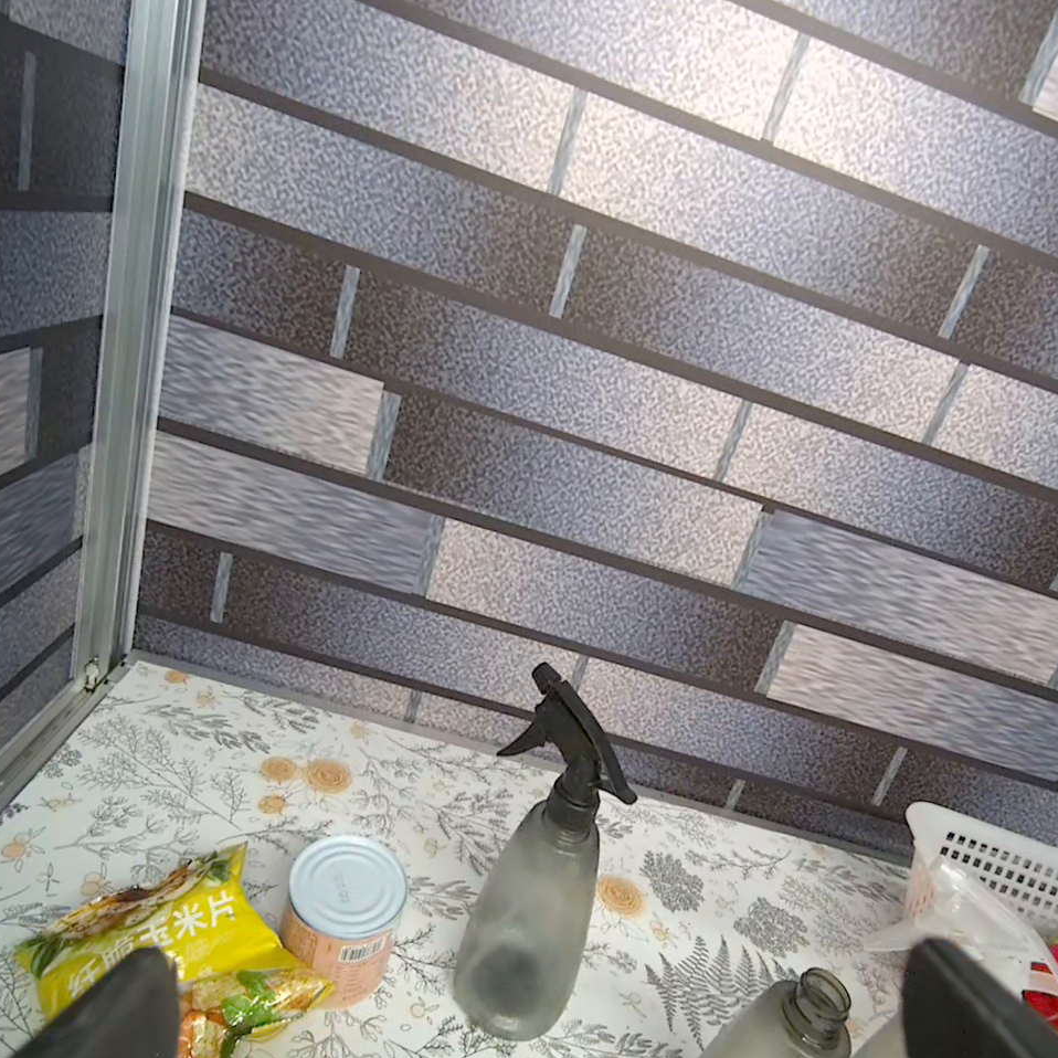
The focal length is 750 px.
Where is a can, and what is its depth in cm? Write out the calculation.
Position in the image: (346, 871)
Edge pixels: (286, 914), (394, 926)
Span in pixels = sqrt((394 - 286)**2 + (926 - 914)**2) = 109 px
Actual span ~ 6.4 cm
Depth = focal length * actual span / span in pixels = 750 * 6.4 / 109 = 44.0 cm
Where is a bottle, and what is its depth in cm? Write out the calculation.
Position in the image: (522, 945)
Edge pixels: (484, 1030), (588, 709)
Span in pixels = sqrt((588 - 484)**2 + (1030 - 709)**2) = 337 px
Actual span ~ 21.0 cm
Depth = focal length * actual span / span in pixels = 750 * 21.0 / 337 = 46.7 cm
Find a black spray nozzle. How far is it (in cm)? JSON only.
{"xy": [567, 725], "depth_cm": 44.5}
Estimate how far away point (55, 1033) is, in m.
0.07
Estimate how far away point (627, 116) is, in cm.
57.5
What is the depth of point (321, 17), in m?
0.55
